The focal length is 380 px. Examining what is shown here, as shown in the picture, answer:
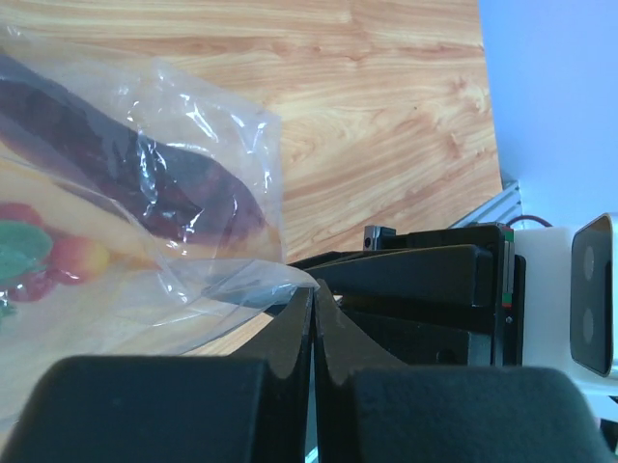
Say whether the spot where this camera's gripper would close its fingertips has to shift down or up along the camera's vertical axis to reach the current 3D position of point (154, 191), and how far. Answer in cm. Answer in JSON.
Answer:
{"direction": "up", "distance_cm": 5.2}

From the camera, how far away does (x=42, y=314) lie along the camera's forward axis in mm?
235

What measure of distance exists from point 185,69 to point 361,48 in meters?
0.225

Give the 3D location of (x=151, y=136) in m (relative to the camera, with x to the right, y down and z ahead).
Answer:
(-0.122, -0.073, 0.278)

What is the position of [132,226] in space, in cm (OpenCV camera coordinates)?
(-12.9, -0.6, 26.5)

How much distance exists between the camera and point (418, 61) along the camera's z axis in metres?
0.513

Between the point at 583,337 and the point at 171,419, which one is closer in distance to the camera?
the point at 171,419

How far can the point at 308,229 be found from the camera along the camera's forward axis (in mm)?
382

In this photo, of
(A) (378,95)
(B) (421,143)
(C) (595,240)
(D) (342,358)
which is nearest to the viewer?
(D) (342,358)

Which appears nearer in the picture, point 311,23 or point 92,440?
point 92,440

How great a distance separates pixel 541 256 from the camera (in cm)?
14.5

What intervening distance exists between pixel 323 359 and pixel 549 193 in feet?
2.560

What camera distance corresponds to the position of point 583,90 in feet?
2.013

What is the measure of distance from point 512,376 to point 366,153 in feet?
1.391

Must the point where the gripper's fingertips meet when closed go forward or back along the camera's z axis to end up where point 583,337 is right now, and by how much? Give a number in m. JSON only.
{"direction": "back", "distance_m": 0.034}

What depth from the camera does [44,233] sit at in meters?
0.232

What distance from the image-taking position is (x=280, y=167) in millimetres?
358

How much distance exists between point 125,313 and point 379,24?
1.392ft

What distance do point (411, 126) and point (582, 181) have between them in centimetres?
38.7

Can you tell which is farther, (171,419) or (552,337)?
(552,337)

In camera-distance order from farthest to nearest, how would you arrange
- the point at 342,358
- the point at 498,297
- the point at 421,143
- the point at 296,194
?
the point at 421,143 > the point at 296,194 > the point at 498,297 > the point at 342,358

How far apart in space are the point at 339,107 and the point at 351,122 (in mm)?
24

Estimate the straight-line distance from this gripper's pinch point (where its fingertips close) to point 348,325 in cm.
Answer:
5.4

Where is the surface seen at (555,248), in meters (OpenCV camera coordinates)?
(0.091, 0.005, 0.142)

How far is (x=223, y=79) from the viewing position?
0.317 metres

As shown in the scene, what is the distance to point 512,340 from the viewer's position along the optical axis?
0.470ft

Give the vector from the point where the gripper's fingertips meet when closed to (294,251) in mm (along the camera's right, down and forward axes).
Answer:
(-19, -4, 223)
